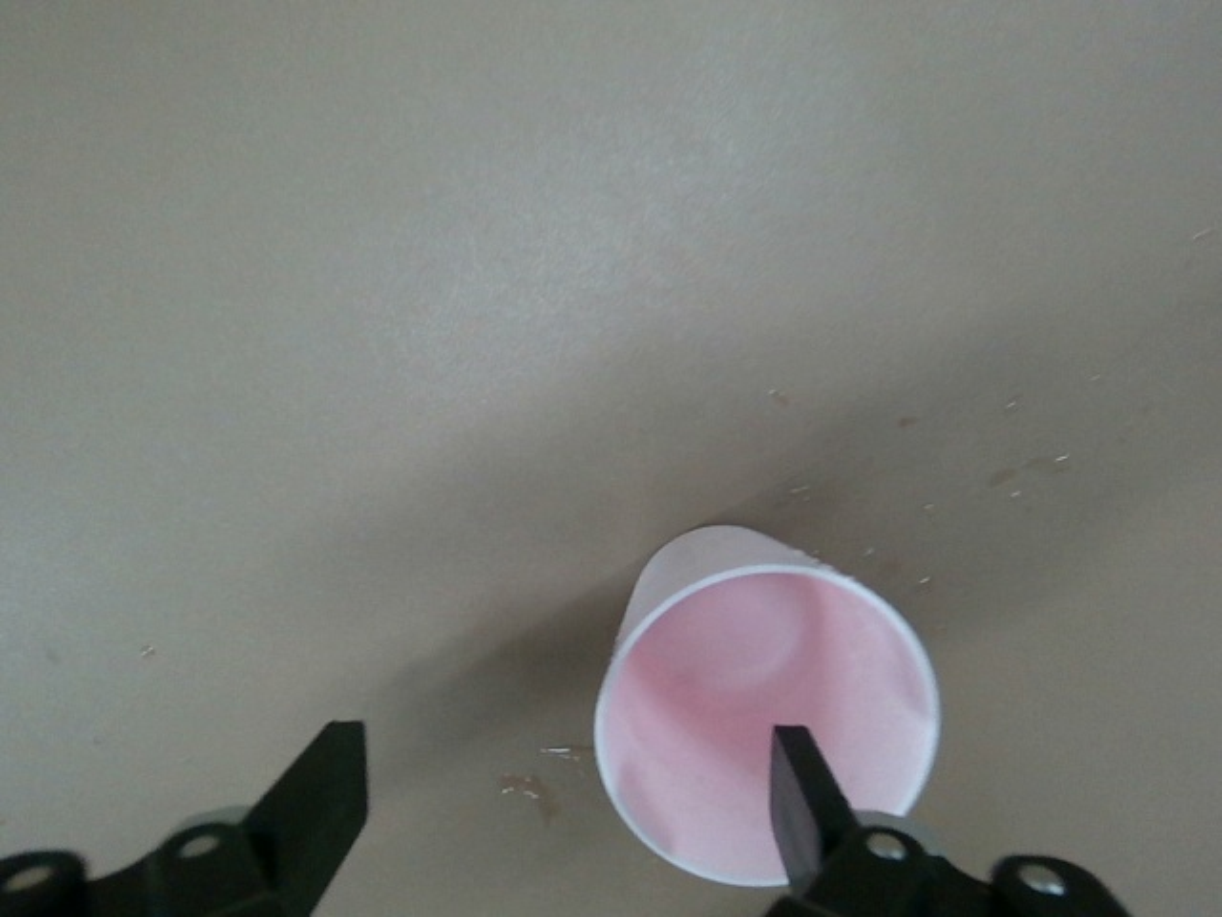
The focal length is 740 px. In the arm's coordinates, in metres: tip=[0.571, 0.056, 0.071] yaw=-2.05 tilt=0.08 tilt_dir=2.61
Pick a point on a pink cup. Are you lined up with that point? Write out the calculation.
Pink cup: at (745, 639)
Going straight down, the gripper lands at: (586, 615)
Offset right in the image ~ 0.052 m
Offset up in the image ~ -0.006 m
Image right, in the arm's axes = (cos(yaw), sin(yaw)) = (cos(-2.05), sin(-2.05)) = (-0.461, -0.887)
Image up, in the arm's axes = (-sin(yaw), cos(yaw)) = (0.887, -0.461)
Move = offset right * image right + offset up * image up = 0.052 * (-0.461, -0.887) + (-0.006) * (0.887, -0.461) = (-0.029, -0.043) m
Goal = tip + move = (0.571, 0.056) + (-0.029, -0.043) = (0.542, 0.013) m
Length of the move = sqrt((-0.029)**2 + (-0.043)**2) = 0.052 m
Lined up (within 0.02 m)? 0.052 >= 0.02, so no
